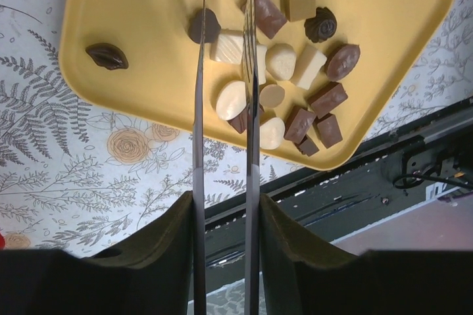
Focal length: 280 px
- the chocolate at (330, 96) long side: 0.036 metres
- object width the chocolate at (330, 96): 0.023 metres
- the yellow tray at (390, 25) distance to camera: 0.270 metres
